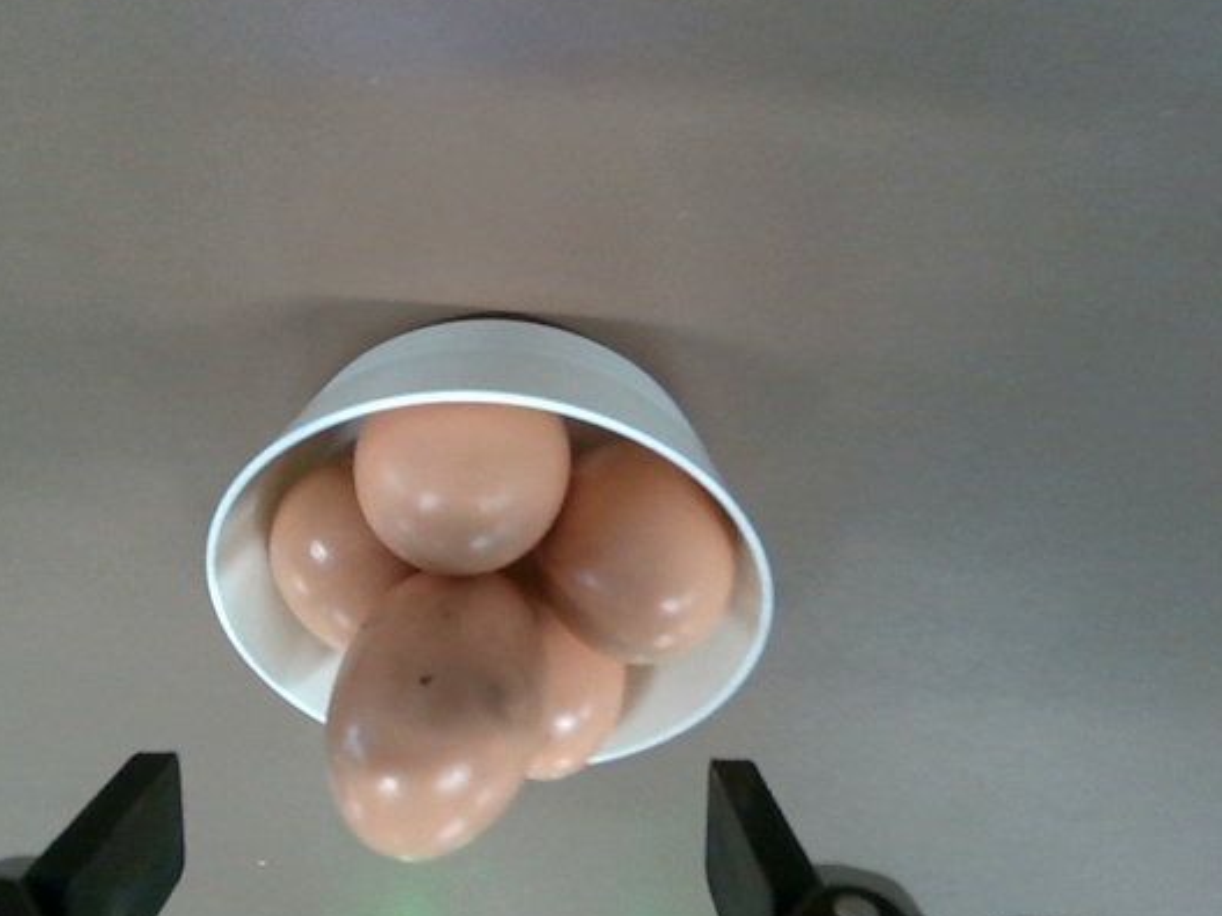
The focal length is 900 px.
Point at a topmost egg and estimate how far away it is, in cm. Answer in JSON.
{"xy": [439, 708], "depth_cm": 15.5}
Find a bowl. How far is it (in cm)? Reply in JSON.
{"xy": [692, 451], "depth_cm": 17.6}
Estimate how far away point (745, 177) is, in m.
0.17
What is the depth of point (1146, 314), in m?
0.18
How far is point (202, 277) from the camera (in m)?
0.19
